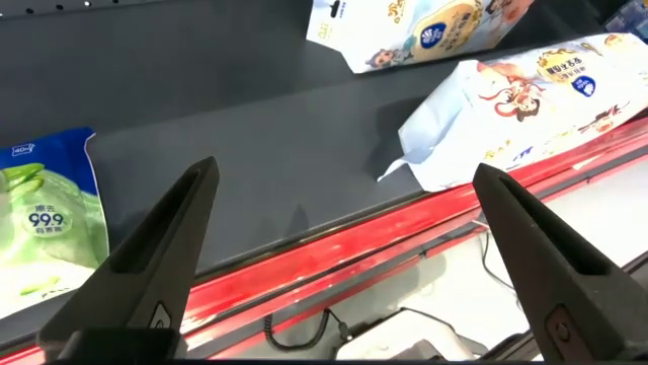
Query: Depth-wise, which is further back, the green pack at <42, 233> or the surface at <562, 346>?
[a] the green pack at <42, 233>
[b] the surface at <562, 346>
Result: a
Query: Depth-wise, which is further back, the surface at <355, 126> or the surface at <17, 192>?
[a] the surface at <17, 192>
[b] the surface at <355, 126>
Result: b
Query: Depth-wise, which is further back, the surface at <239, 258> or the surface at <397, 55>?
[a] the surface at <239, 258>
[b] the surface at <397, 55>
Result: b
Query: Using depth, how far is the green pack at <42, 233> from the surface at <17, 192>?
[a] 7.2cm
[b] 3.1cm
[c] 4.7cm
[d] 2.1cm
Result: b
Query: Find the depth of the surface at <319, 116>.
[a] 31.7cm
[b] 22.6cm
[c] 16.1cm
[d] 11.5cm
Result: a
